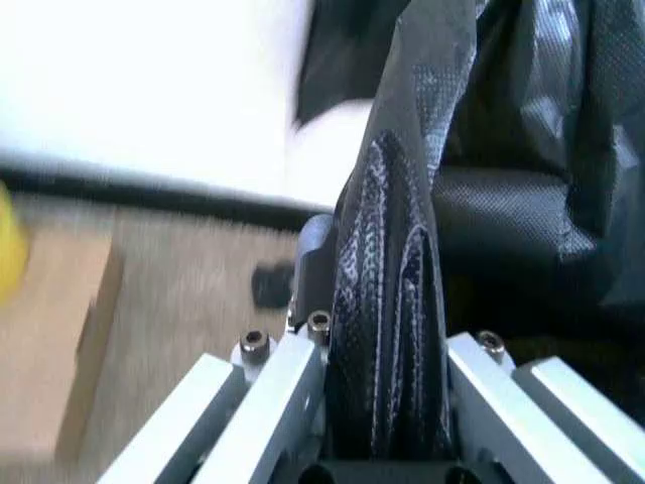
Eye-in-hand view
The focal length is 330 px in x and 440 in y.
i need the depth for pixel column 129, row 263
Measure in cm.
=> 44.7
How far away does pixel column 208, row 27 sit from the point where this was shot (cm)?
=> 34.2
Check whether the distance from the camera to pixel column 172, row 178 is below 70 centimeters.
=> Yes.
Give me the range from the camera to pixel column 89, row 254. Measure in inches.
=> 14.9
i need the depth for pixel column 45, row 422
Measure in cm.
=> 29.1
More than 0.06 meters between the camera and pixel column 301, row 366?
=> Yes.
